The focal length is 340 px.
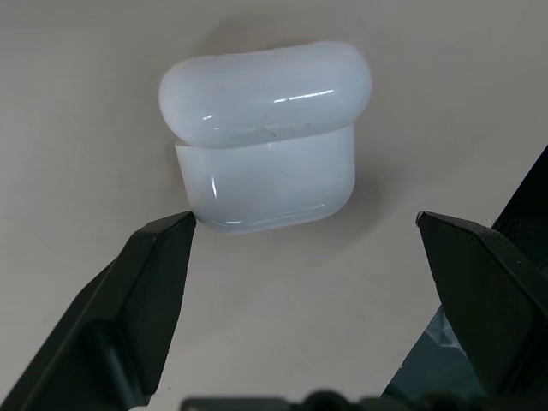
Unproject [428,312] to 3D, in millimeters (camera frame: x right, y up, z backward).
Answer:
(63, -43, -137)

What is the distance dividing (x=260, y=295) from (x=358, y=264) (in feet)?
0.120

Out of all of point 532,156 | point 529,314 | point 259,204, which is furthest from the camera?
point 532,156

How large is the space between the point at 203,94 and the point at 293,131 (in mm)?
22

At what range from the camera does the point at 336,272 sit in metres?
0.121

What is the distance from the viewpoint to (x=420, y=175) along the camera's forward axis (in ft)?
0.377

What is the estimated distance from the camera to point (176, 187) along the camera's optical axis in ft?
0.340

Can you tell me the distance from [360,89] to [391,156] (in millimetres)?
36

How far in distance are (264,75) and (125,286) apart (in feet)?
0.174

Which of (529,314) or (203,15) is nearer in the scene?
(529,314)

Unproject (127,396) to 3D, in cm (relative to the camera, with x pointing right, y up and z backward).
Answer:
(-2.8, -3.7, -6.5)

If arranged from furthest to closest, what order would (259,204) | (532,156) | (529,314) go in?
(532,156), (259,204), (529,314)

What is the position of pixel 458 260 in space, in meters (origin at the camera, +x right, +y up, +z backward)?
(0.045, -0.013, -0.081)

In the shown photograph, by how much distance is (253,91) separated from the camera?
7.5cm

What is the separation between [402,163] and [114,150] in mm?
90

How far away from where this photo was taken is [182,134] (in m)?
0.078

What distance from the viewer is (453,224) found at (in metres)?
0.085

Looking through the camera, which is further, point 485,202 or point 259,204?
point 485,202

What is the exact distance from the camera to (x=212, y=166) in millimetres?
82

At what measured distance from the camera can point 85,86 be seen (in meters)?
0.091

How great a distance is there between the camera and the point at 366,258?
0.121 m

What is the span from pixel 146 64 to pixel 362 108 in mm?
59

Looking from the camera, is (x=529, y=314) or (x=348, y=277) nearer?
(x=529, y=314)
